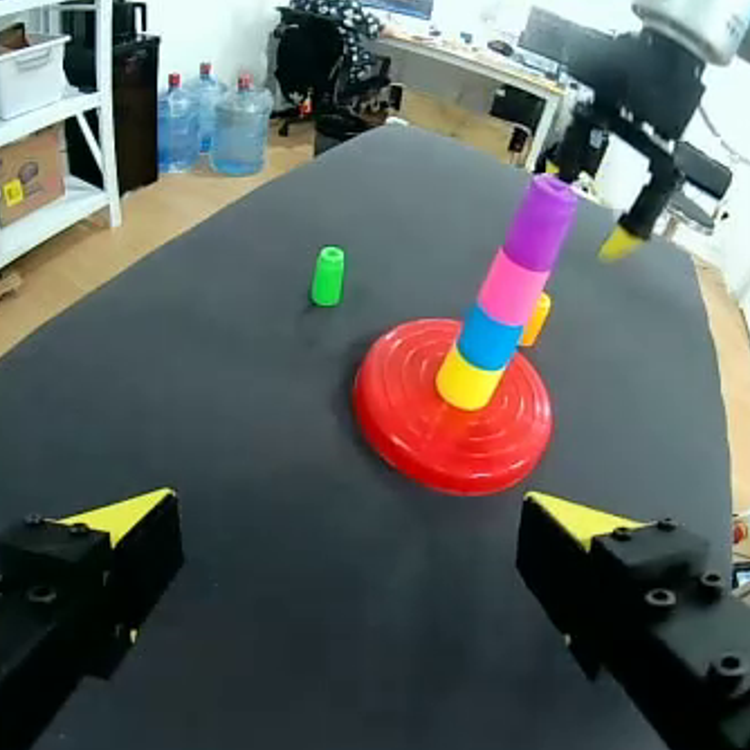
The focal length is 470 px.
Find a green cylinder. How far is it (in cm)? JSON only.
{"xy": [328, 284], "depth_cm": 44.8}
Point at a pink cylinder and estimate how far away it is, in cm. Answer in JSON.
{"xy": [508, 295], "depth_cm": 29.5}
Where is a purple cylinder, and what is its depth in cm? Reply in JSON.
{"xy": [546, 209], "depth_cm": 25.3}
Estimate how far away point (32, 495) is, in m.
0.261
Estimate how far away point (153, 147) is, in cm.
181.3
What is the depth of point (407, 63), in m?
2.719
